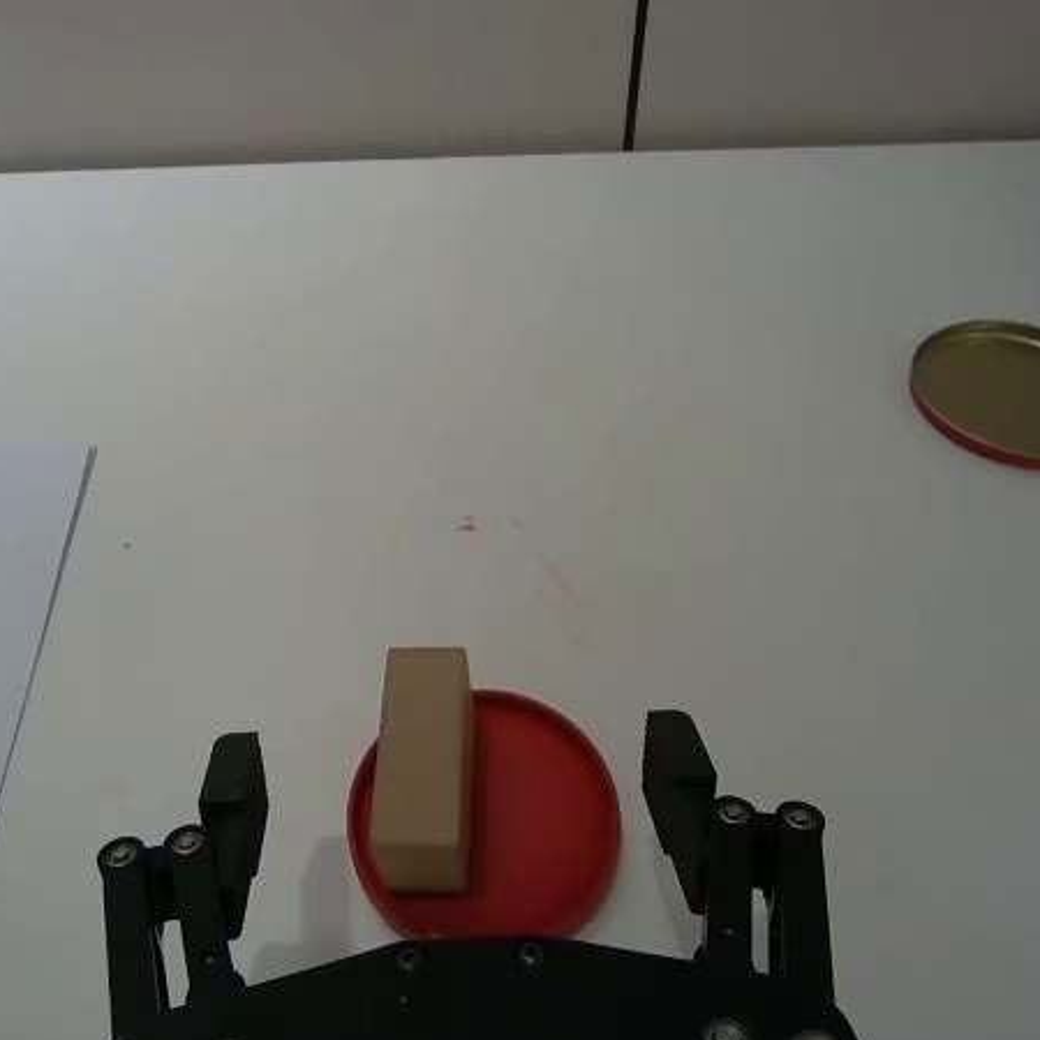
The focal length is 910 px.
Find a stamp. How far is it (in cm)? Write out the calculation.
Position in the image: (424, 766)
Edges: (418, 893), (425, 648)
Size in pixels = sqrt((425 - 418)^2 + (893 - 648)^2) = 245 px
Real size ≈ 5.3 cm
Distance = focal length * real size / size in pixels = 910 * 5.3 / 245 = 19.7 cm
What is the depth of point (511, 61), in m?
0.362
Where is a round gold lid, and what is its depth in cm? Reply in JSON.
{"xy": [1022, 391], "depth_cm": 28.3}
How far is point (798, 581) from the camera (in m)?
0.255
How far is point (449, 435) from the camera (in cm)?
29.4
